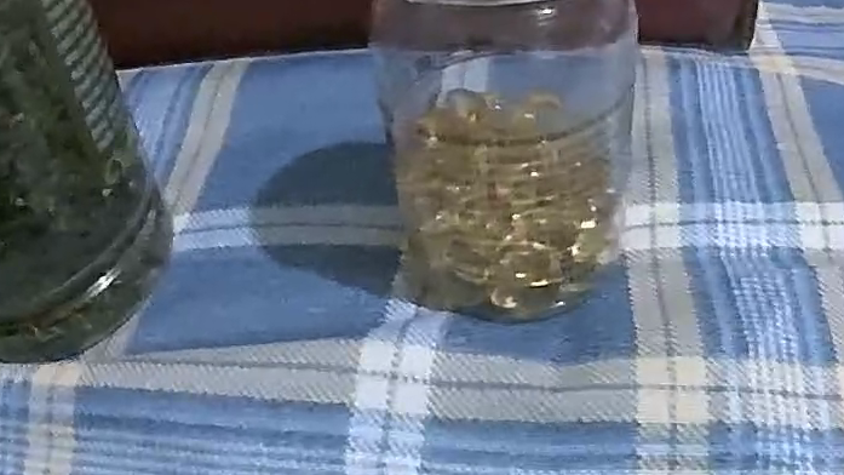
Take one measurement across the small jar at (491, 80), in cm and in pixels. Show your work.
Physical span ≈ 4.1 cm
Endpoints: (377, 85), (635, 74)
Apparent span = sqrt((635 - 377)^2 + (85 - 74)^2) = 258 px
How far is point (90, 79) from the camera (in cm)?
11.6
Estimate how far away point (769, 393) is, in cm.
12.5
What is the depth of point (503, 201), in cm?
12.3
